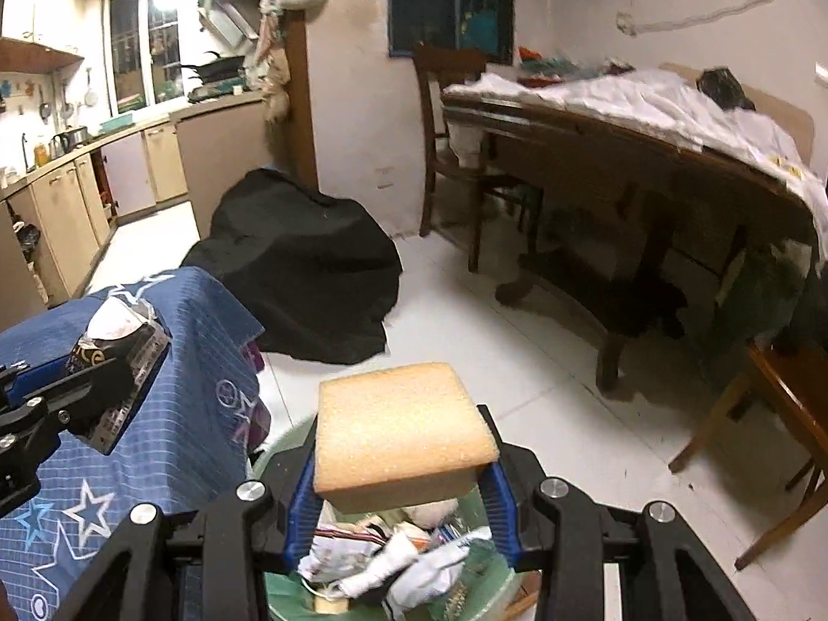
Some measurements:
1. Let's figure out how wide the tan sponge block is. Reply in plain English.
Approximately 4 cm.
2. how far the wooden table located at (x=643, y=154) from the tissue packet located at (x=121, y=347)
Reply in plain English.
approx 61 cm
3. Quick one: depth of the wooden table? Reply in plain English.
It's about 42 cm away.
